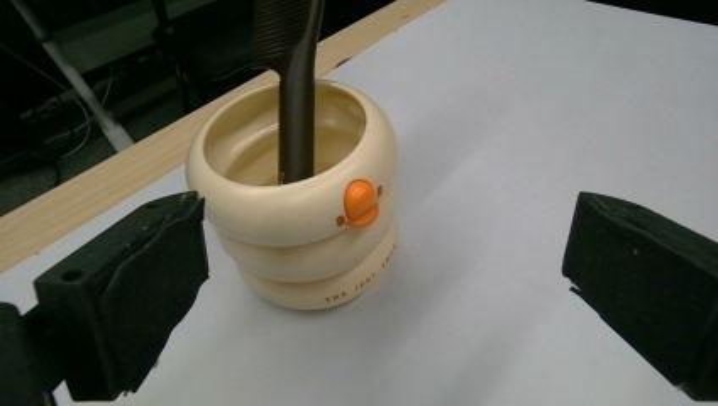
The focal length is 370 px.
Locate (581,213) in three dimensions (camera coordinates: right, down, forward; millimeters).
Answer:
(51, 2, 85)

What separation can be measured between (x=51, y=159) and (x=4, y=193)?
0.608ft

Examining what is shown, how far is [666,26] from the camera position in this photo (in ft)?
1.280

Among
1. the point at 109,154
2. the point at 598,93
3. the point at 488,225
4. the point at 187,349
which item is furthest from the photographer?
the point at 109,154

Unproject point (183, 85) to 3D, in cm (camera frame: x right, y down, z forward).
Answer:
(-53.9, -36.2, 112.3)

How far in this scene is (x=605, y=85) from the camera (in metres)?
0.332

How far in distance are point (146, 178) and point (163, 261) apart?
0.309 meters

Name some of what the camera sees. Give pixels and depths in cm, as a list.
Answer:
- holder [298,217]: 14.9 cm
- comb [298,80]: 17.7 cm

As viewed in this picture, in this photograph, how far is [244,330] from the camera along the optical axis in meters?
0.210

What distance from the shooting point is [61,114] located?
1577 millimetres

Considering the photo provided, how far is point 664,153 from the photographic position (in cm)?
27.3

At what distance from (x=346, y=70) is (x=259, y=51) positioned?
216 mm

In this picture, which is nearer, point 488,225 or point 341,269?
point 341,269

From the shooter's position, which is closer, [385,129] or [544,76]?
[385,129]

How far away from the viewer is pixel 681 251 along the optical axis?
2.54 inches

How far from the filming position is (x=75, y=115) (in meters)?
1.567

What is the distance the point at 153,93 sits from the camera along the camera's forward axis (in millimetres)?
1648

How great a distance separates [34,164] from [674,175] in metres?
1.853
